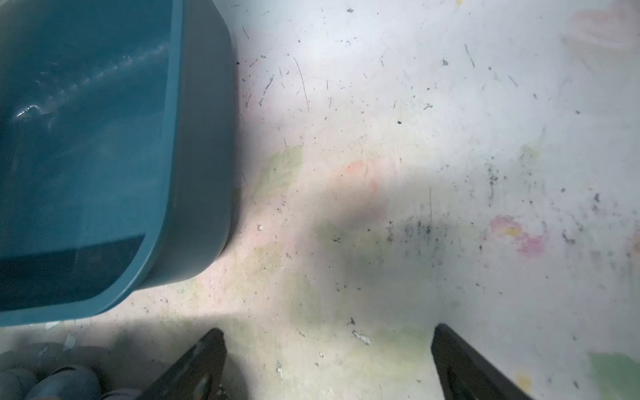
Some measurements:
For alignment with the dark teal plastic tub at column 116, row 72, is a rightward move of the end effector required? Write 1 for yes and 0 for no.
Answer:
0
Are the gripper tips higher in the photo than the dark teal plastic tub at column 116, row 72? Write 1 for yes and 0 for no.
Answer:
0
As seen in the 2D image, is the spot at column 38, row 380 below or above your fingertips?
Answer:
below
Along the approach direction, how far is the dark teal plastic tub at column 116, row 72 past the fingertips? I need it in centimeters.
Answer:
22.2
